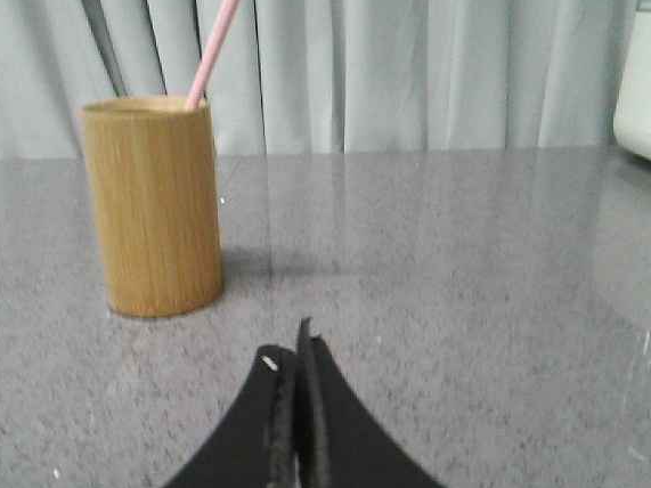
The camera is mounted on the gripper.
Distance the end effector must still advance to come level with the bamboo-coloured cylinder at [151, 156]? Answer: 22.6 cm
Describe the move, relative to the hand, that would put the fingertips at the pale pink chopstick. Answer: 3.3 cm to the left, then 7.8 cm up, then 23.9 cm forward
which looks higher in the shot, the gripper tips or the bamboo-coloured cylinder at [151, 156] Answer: the bamboo-coloured cylinder at [151, 156]
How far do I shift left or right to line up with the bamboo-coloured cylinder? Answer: 8.2 cm to the left
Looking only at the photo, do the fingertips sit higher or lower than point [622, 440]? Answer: higher
